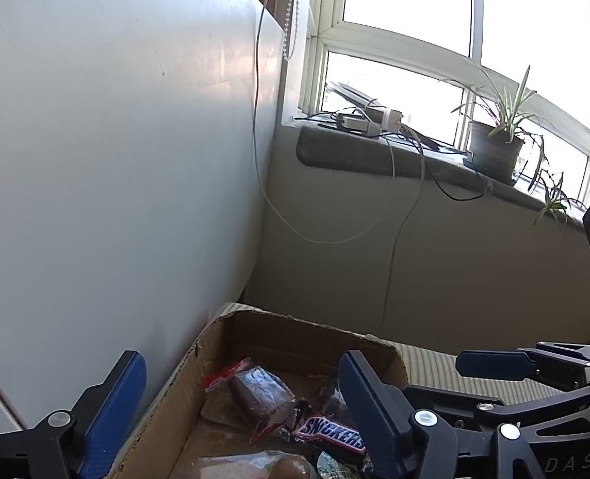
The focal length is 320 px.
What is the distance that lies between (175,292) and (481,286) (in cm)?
68.3

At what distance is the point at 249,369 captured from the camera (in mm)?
239

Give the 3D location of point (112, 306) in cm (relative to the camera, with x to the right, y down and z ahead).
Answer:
(-11.5, 4.1, 17.4)

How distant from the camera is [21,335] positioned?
95 millimetres

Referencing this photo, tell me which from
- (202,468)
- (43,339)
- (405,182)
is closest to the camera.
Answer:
(43,339)

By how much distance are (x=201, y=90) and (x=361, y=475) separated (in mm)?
328

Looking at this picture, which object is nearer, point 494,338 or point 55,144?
point 55,144

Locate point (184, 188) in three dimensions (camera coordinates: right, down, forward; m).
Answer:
(-0.093, -0.045, 0.258)

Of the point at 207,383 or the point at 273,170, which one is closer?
the point at 207,383

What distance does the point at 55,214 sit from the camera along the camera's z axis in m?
0.11

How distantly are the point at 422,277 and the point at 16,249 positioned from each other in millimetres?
713

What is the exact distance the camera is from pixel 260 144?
518 millimetres

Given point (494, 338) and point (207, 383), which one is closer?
point (207, 383)

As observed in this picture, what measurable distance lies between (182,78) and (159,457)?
0.892 ft

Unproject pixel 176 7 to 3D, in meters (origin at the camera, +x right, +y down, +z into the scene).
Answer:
(-0.073, -0.166, 0.167)

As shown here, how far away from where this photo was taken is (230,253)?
0.46 m

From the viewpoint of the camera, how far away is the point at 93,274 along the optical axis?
15.0 centimetres

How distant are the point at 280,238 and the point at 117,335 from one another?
52.9 centimetres

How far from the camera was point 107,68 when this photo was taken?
0.12 m

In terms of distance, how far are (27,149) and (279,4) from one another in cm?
59.1

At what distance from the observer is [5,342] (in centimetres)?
8.5

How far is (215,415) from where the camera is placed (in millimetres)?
223

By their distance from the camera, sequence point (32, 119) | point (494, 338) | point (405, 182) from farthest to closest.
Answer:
1. point (494, 338)
2. point (405, 182)
3. point (32, 119)
